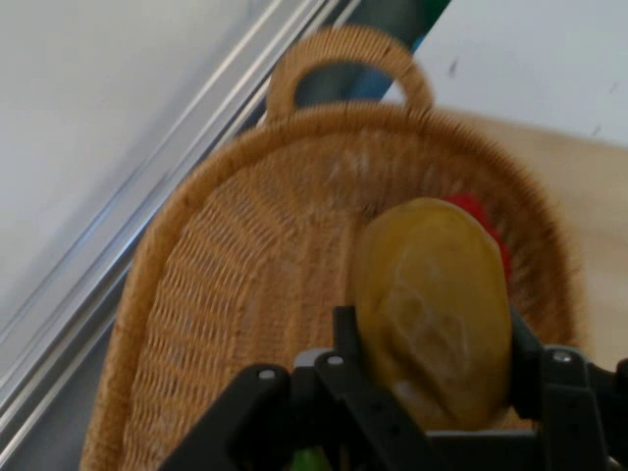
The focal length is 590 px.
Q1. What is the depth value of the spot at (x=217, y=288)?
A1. 15.7 inches.

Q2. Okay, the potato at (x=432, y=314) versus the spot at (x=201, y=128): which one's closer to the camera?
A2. The potato at (x=432, y=314).

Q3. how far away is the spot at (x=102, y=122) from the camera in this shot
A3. 19.2 inches.

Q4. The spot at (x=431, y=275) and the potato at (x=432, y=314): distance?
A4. 0.4 inches.

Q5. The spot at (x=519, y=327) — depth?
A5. 6.3 inches.

